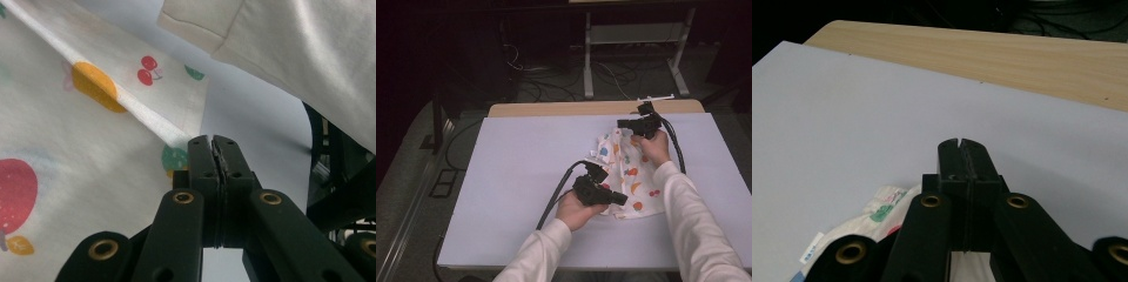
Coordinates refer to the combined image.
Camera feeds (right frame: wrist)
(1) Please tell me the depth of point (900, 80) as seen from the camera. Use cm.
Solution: 26.3cm
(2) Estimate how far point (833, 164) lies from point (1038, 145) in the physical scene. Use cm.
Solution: 16.7cm
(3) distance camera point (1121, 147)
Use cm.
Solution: 15.3cm
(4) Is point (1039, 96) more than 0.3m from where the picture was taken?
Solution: No
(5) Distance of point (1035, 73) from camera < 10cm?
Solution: No
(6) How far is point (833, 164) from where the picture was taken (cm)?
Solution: 22.0cm
